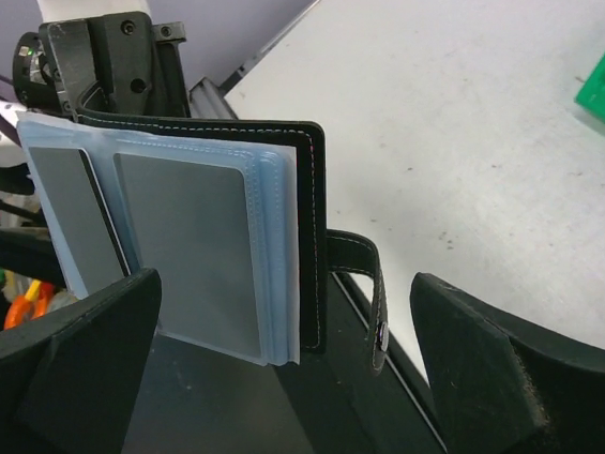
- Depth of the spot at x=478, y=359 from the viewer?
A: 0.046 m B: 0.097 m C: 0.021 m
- B
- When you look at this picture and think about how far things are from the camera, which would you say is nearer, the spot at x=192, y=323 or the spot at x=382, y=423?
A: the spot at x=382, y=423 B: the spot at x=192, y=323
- B
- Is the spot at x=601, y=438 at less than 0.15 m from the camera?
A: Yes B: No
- A
